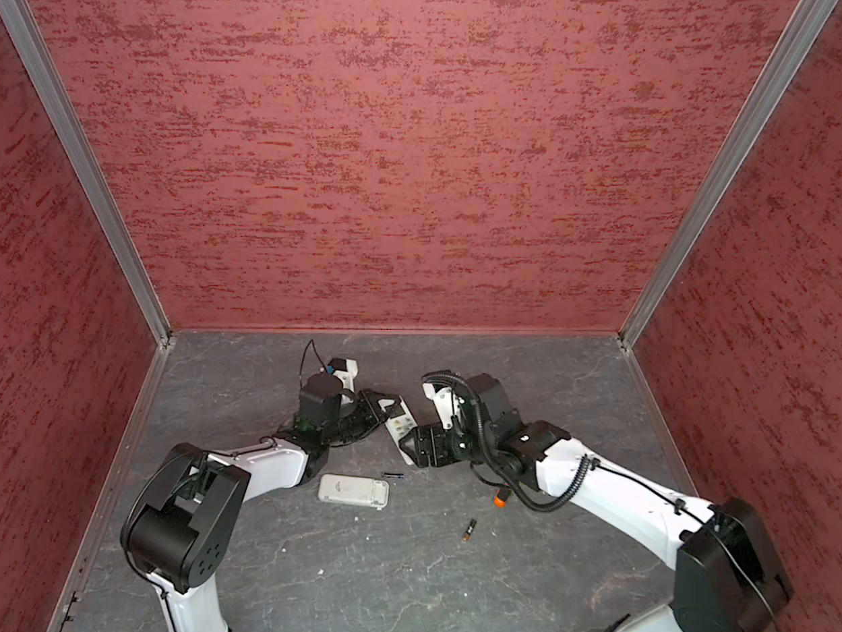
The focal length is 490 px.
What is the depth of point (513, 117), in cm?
86.3
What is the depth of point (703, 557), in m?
0.431
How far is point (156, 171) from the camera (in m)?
0.950
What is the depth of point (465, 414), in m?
0.694
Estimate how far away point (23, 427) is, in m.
0.783
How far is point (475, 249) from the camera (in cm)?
108.0
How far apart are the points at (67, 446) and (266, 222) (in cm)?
57.9
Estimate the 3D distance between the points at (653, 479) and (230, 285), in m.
0.968
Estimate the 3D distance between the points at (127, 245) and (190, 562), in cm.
82.3
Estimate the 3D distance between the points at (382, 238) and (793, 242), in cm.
71.7
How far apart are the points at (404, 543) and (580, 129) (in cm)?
81.7
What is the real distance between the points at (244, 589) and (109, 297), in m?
0.663
